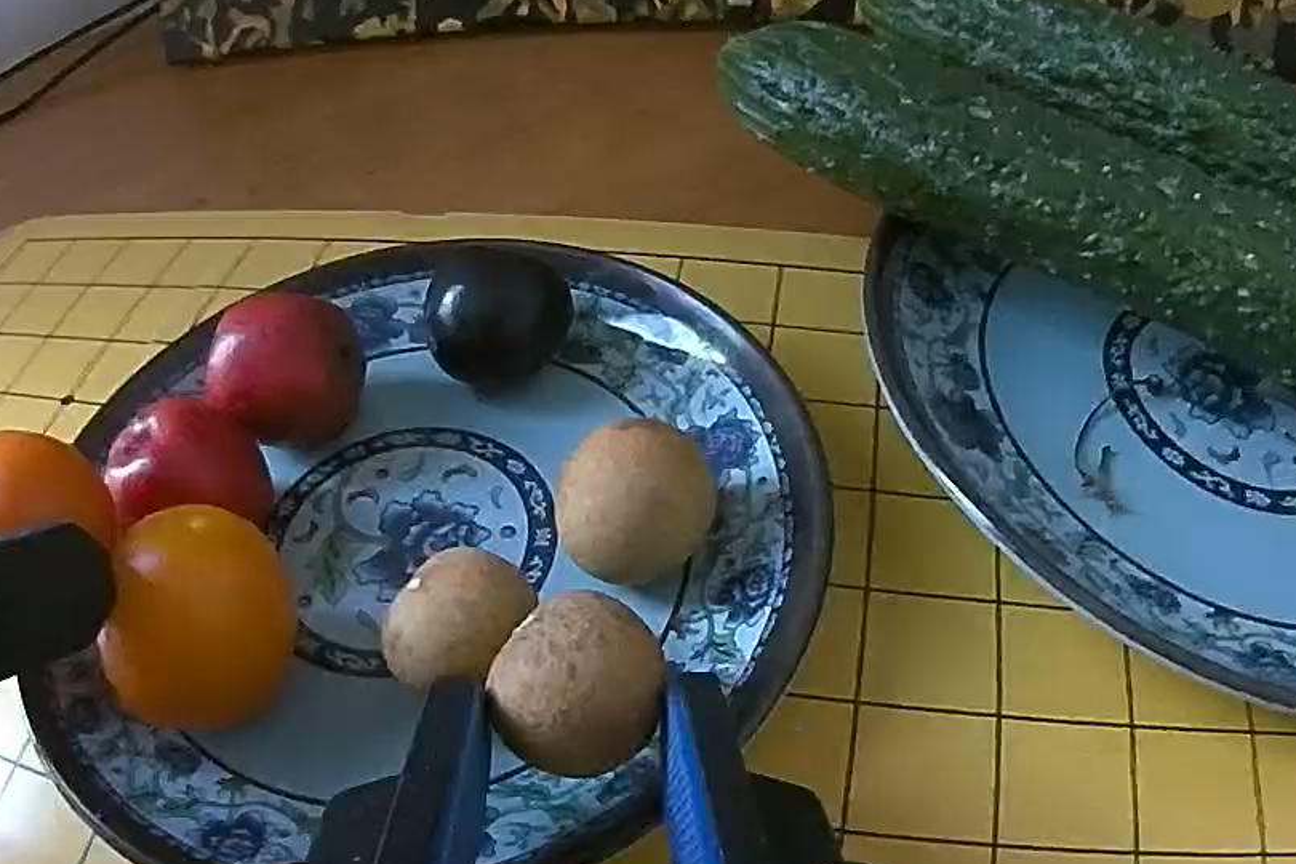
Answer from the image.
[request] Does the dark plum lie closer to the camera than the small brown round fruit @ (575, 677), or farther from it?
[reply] farther
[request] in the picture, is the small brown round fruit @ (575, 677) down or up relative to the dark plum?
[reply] down
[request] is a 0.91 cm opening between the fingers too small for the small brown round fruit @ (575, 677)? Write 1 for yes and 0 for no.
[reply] 1
